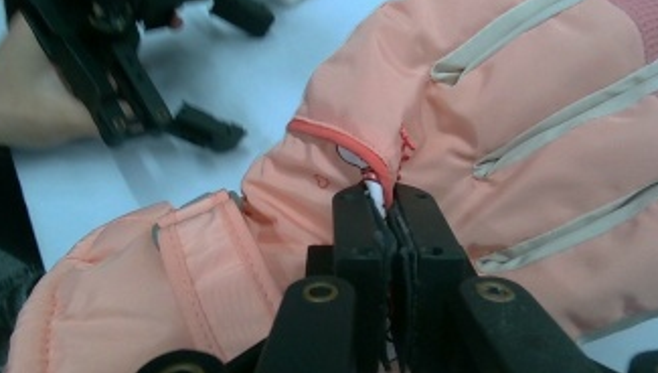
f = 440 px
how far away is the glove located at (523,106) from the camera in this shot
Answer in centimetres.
Roughly 12 cm
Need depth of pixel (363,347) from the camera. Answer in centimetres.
Roughly 8 cm
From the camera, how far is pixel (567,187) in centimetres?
Roughly 11 cm
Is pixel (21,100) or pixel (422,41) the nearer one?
Pixel (422,41)
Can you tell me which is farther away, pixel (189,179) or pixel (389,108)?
Pixel (189,179)
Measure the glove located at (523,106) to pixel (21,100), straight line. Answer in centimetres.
Roughly 26 cm
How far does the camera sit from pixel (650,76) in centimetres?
Roughly 12 cm
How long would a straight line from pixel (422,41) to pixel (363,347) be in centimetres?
Roughly 9 cm
